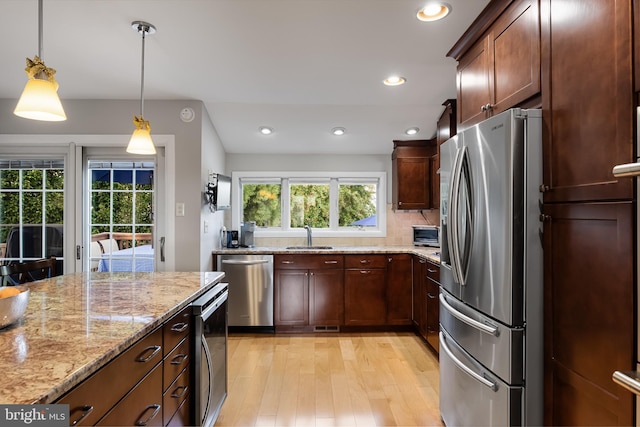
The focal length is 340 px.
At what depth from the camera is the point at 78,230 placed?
10.4 feet

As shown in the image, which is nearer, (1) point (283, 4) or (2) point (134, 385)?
(2) point (134, 385)

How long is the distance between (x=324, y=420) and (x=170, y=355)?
3.83 feet

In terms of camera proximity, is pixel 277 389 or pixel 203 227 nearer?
pixel 277 389

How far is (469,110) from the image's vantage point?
2121 millimetres

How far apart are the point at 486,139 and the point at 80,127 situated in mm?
3400

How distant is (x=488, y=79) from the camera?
1898mm

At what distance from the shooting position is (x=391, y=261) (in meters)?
3.76

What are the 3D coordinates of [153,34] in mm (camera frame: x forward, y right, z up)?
(2158, -1046, 1125)

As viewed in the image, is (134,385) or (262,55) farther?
(262,55)

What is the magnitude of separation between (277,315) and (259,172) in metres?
1.77

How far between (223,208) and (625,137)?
10.6 feet

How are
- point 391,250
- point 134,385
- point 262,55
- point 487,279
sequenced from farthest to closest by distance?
point 391,250 > point 262,55 > point 487,279 > point 134,385

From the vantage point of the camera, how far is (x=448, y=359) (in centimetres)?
198

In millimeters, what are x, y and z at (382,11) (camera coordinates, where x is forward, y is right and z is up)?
(1921, 350, 1130)

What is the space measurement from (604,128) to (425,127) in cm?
275

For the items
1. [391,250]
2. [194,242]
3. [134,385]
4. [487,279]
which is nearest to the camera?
[134,385]

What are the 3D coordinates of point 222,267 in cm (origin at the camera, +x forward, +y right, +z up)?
(367, -104, -58)

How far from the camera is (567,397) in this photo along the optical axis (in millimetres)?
1308

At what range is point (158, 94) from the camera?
3033 millimetres

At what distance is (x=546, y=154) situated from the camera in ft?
4.58

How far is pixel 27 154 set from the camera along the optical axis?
320cm

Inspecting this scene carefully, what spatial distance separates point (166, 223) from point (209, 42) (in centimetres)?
165
